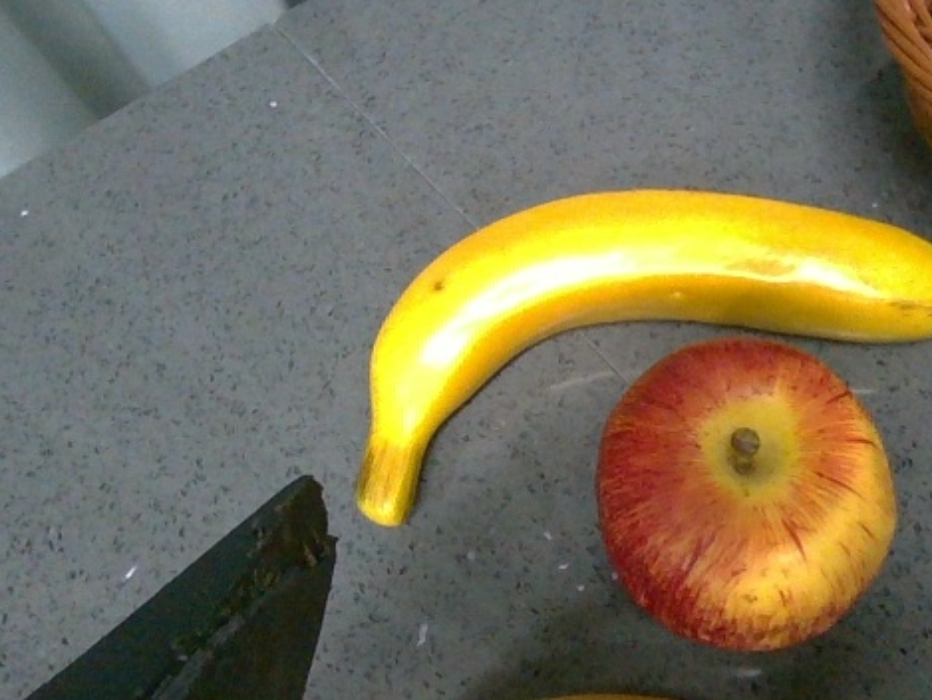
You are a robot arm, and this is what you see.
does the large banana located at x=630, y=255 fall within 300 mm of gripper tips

Yes

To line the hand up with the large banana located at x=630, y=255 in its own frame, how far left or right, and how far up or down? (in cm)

Right: 1.0 cm, down: 3.2 cm

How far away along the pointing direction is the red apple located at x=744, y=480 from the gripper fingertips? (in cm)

About 5.4 cm

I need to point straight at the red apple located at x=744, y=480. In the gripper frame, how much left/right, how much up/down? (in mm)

Right: 29 mm, down: 47 mm

